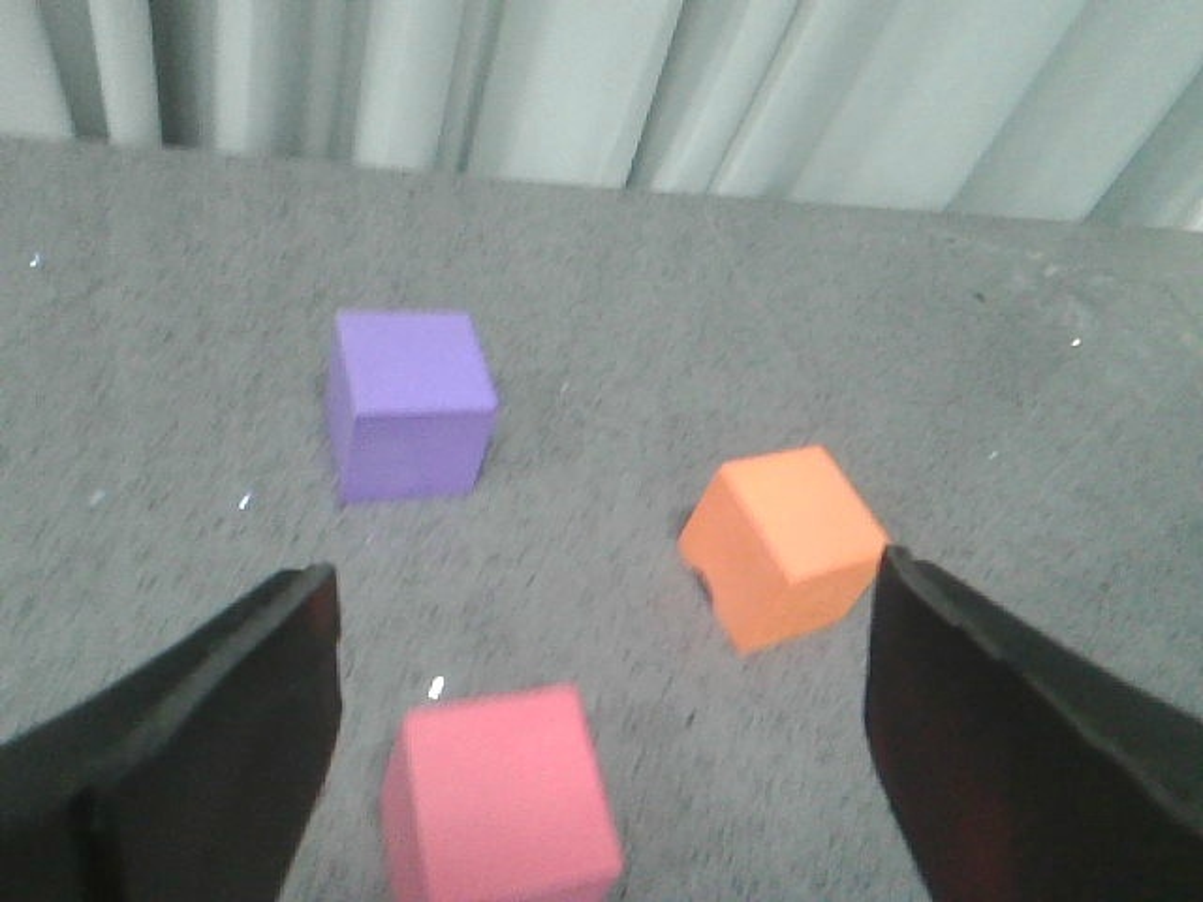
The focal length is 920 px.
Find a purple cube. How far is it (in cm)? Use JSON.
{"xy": [410, 399], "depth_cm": 38.5}
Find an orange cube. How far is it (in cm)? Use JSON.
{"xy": [782, 540], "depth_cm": 39.0}
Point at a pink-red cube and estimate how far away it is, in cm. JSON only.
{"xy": [495, 808], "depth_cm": 28.0}
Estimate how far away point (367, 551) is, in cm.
39.9
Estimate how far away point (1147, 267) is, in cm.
82.5
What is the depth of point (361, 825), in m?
0.322
